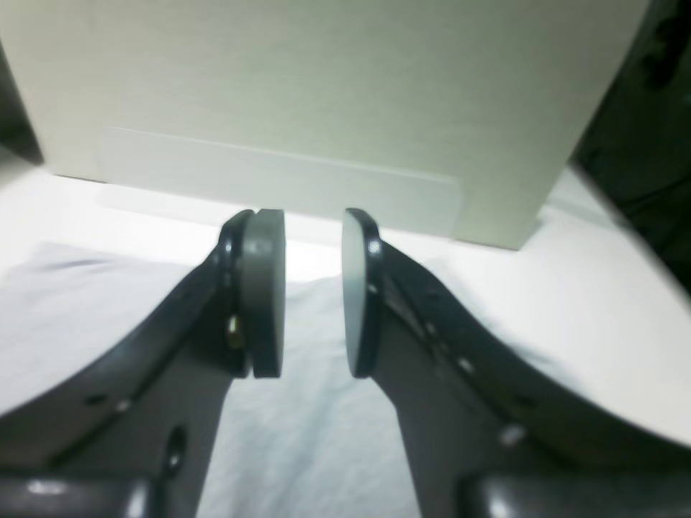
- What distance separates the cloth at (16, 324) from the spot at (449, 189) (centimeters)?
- It comes to 50.8 cm.
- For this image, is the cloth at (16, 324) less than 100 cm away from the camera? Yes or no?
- yes
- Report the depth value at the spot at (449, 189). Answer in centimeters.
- It's roughly 51.6 cm from the lens.
